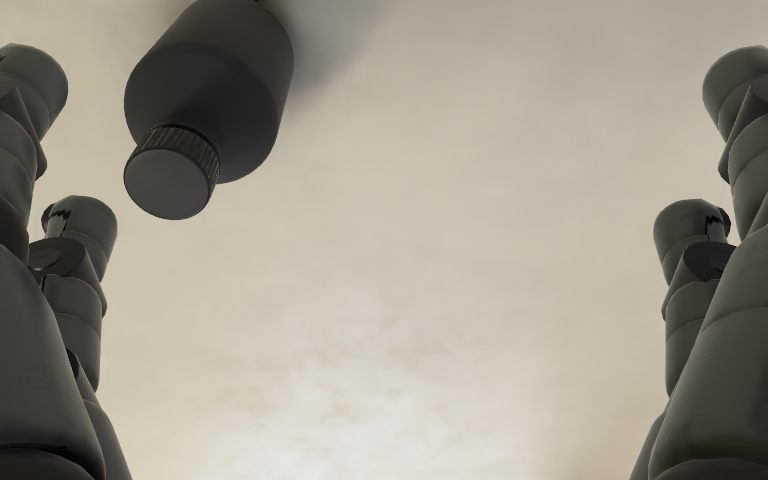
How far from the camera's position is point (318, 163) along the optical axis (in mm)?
336

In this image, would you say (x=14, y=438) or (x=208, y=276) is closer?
(x=14, y=438)

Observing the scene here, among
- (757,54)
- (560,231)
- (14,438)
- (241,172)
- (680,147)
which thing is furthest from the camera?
(560,231)

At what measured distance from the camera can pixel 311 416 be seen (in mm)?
466

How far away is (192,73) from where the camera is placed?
0.215 m

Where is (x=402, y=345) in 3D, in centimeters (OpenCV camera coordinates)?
(1.3, 7.5, 42.3)

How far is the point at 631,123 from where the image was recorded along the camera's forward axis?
0.328m

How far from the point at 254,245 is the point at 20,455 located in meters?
0.325

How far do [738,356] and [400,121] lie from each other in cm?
27.9

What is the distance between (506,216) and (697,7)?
146mm

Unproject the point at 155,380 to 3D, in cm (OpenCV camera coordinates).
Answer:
(-16.8, 10.3, 43.6)

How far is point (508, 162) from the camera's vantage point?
13.37 inches

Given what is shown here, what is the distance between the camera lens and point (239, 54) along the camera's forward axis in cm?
22.5

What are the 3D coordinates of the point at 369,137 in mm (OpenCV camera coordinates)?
(-8, -57, 327)

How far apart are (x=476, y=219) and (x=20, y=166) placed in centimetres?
29.3

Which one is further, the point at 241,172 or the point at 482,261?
the point at 482,261

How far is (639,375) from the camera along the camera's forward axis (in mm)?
451

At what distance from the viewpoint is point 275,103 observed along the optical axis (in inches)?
9.25

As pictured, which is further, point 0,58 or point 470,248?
point 470,248

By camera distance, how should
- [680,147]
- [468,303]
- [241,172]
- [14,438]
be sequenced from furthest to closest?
[468,303]
[680,147]
[241,172]
[14,438]

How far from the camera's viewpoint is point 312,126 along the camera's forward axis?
0.322m

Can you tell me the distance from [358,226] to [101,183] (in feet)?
0.491

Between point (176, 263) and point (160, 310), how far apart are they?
0.044m
